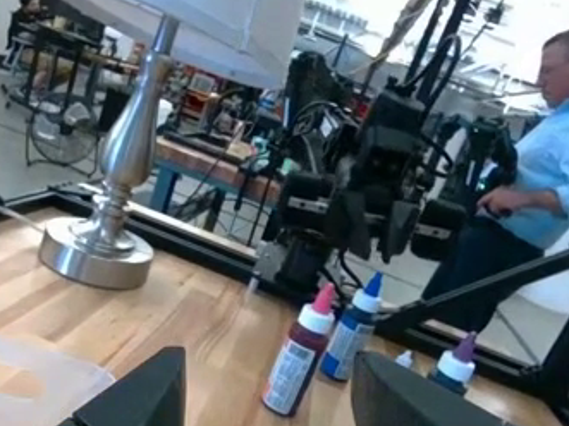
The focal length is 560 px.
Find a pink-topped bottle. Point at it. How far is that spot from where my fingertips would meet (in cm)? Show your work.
Where the fingertips would meet: pixel (280, 380), depth ~ 11.0 cm
Pink-topped bottle: pixel (306, 337), depth ~ 46.5 cm
Forward = object depth - fingertip depth = 46.5 - 11.0 = 35.5 cm
Right of the fingertips ~ 5.5 cm
Down from the fingertips ~ 2.7 cm
Total distance = sqrt(forward**2 + right**2 + down**2) = sqrt(35.5**2 + 5.5**2 + 2.7**2) = 36.0 cm
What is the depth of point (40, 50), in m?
4.79
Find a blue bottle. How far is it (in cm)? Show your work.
Position in the image: (353, 334)
Edges: (329, 377), (381, 280)
Size in the image = sqrt((381 - 329)**2 + (377 - 280)**2) = 110 px
Actual size ~ 11.7 cm
Depth = focal length * actual size / size in the image = 560 * 11.7 / 110 = 59.6 cm
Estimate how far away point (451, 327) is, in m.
0.82
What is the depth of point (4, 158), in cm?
412.4
